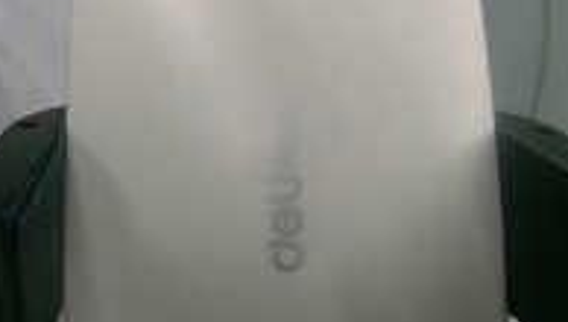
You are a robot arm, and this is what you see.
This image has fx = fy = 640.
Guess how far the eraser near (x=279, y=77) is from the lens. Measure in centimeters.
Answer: 8.7
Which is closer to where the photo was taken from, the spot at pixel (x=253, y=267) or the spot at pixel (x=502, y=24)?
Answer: spot at pixel (x=253, y=267)
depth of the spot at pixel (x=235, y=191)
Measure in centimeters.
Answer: 8.6
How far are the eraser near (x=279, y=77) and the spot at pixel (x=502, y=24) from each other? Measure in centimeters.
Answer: 10.3
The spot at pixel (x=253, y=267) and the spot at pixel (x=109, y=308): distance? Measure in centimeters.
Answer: 2.1
